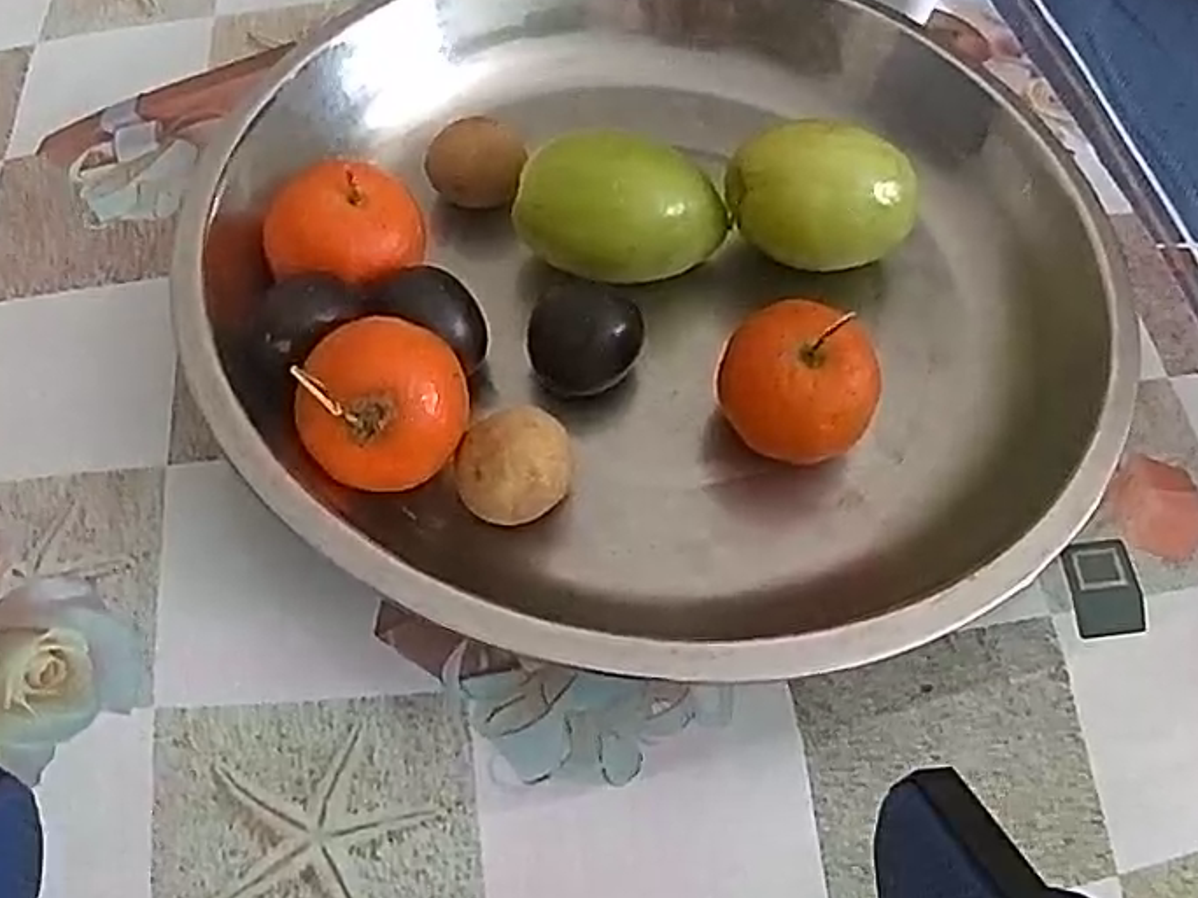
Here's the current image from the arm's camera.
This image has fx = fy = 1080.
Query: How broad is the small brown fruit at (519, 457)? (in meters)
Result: 0.024
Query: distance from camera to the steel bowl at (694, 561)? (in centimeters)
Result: 23.0
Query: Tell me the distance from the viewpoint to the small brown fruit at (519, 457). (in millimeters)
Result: 223
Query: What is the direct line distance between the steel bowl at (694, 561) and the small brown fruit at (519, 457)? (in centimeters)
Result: 4.5
